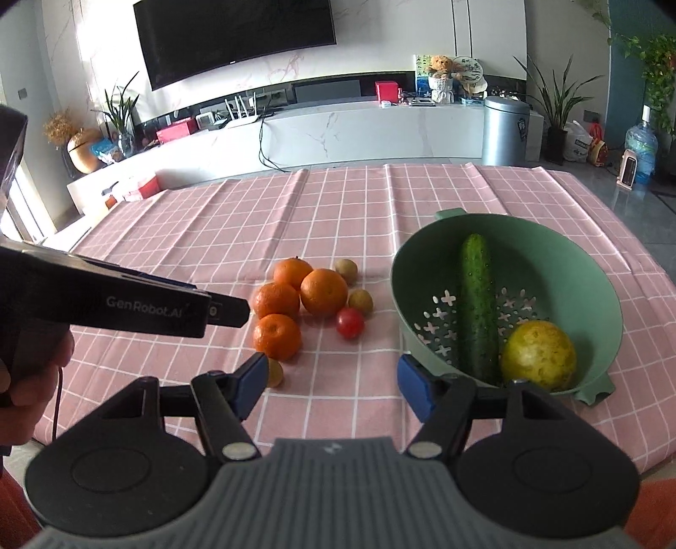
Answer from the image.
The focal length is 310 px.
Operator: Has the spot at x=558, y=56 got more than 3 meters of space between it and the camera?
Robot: no
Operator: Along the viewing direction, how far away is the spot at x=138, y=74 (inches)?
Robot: about 58.3 inches
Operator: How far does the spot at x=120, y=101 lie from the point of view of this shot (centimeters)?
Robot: about 154.2 centimeters
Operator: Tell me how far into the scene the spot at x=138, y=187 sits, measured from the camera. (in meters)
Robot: about 1.646 meters
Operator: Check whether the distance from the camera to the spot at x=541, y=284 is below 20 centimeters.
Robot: no
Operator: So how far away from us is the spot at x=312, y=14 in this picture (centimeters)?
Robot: about 124.0 centimeters
